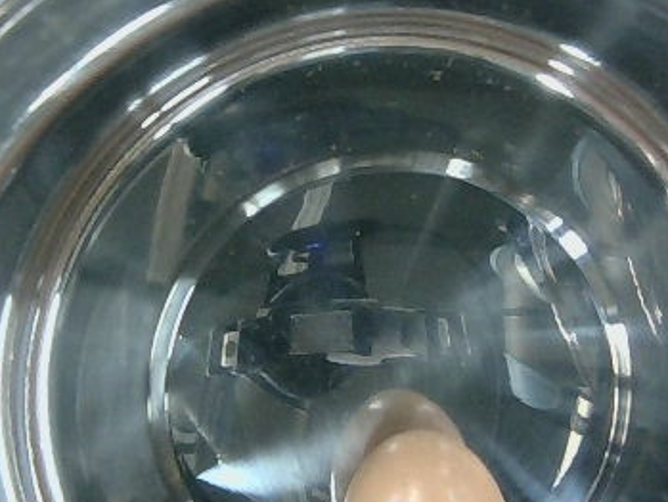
1. Depth-wise, how much farther is the spot at (339, 443) than the spot at (62, 136)? Give it in m.
0.078
2. Pick the farther one: the spot at (157, 148) or the spot at (427, 278).
spot at (427, 278)
3. How much distance separates the camera from the spot at (117, 150)? Give it in m.
0.209
4. How far off is the spot at (64, 466) from whoever took this picture? Give it in m.
0.226
5. What distance is the spot at (481, 228) from the camera at? Give it in m.
0.252
6. Determine the distance from the spot at (427, 278) to the spot at (157, 148). Give it in m.
0.086
